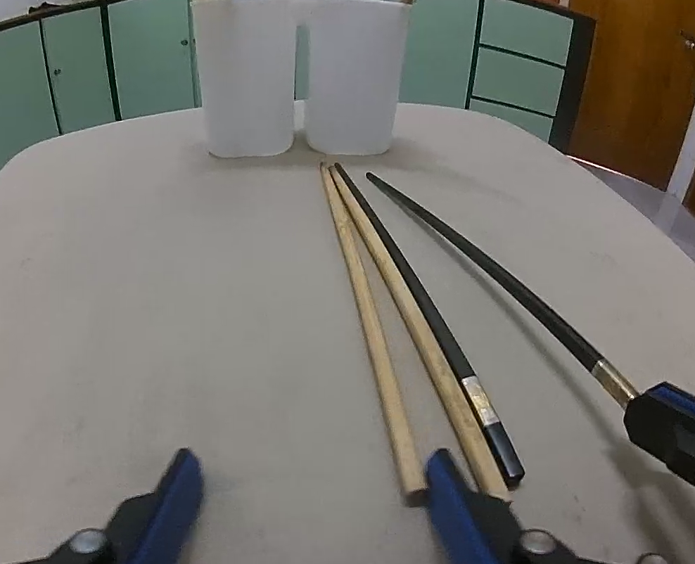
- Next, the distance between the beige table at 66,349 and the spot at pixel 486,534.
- Approx. 16.3 cm.
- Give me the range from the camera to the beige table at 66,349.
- Approx. 14.8 cm.
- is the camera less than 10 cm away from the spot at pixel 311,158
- No.
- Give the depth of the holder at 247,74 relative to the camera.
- Approx. 26.8 cm.
